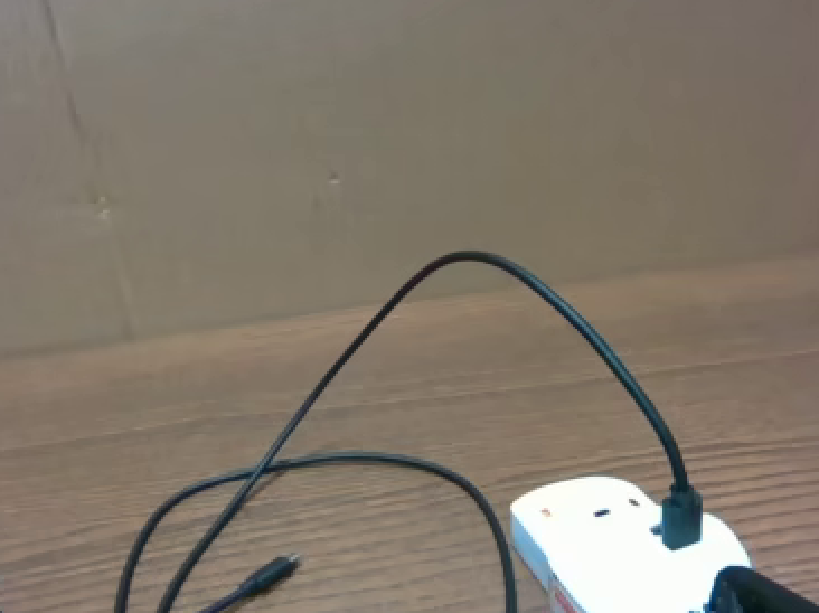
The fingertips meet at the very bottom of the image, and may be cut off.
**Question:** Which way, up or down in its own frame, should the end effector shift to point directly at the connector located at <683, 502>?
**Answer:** Down.

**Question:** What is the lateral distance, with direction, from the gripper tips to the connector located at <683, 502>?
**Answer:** Right 11.5 cm.

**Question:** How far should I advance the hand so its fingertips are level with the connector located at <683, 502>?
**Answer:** 13.8 cm.

